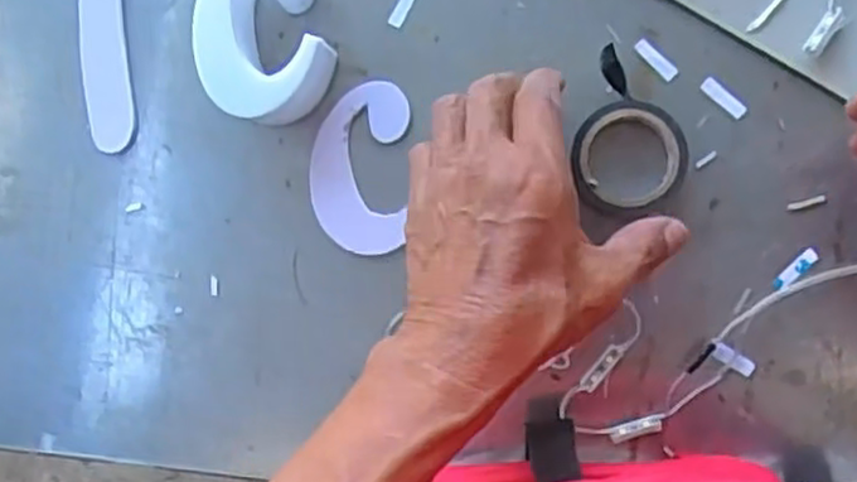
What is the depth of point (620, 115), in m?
0.43
